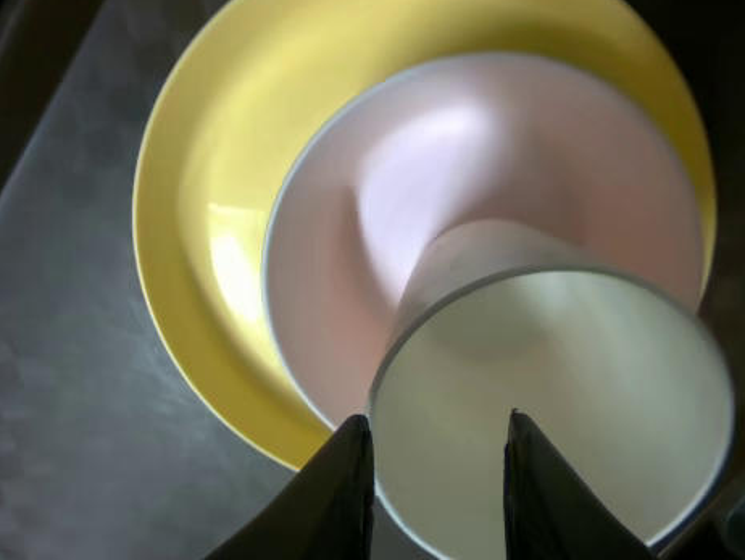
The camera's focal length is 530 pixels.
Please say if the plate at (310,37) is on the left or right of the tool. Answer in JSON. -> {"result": "left"}
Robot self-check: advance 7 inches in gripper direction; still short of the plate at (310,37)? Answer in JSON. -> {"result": false}
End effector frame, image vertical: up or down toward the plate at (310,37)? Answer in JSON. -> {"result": "up"}
